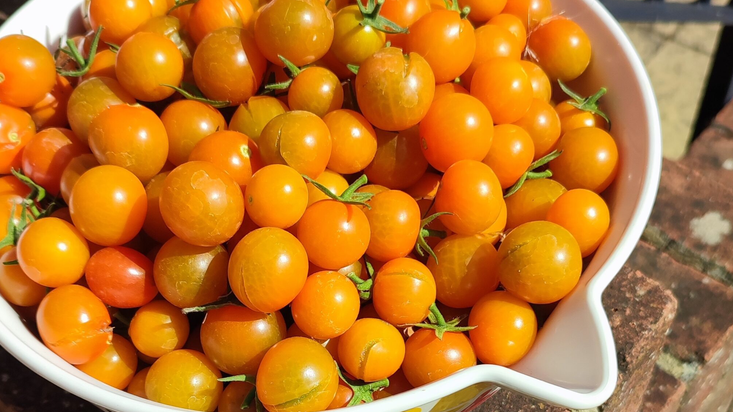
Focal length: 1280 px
how wide the orange cherry tomato at column 239, row 337 is?
A. 2.5 cm
B. 3.6 cm
A
Estimate how far from the lens the orange cherry tomato at column 239, row 337 is.
A. 9.2 cm
B. 4.6 cm
C. 18.6 cm
D. 37.4 cm
D
What is the depth value of the pile of cherry tomatoes?
A. 80.7 cm
B. 38.4 cm
B
